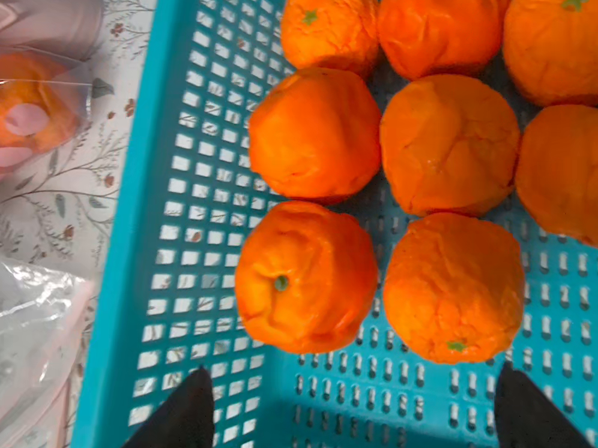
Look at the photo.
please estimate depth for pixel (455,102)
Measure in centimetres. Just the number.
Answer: 16.8
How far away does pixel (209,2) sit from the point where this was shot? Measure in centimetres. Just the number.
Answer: 22.5
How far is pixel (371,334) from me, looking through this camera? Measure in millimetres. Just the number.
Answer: 242
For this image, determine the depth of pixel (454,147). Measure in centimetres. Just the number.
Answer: 16.8
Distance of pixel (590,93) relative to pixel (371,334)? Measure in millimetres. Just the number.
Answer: 166
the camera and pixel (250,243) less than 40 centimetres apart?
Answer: Yes.
